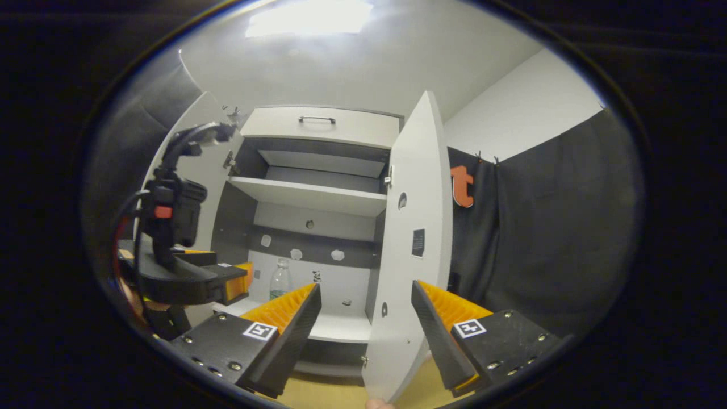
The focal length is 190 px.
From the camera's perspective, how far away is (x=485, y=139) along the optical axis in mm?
1312

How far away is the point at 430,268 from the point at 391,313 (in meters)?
0.179

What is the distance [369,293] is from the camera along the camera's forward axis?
2.027ft

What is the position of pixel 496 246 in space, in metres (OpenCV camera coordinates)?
(0.766, 0.251, 0.829)

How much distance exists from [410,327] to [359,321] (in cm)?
44.4

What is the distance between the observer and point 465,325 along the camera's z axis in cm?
6.4

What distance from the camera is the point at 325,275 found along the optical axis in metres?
0.663

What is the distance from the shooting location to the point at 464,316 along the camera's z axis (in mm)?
79

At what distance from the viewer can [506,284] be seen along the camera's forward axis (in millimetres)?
671

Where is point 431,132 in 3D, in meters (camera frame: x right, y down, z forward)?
(0.101, -0.129, 0.237)

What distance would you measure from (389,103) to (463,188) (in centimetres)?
165.0

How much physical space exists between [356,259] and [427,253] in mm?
530

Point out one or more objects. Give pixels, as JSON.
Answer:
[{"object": "bottle", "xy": [280, 280]}]

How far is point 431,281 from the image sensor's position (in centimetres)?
18.4

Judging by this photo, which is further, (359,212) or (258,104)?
(258,104)

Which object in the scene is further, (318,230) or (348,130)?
(318,230)

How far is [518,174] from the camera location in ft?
2.665

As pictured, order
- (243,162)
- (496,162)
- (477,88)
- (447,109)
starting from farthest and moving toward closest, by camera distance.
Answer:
(447,109) → (477,88) → (496,162) → (243,162)
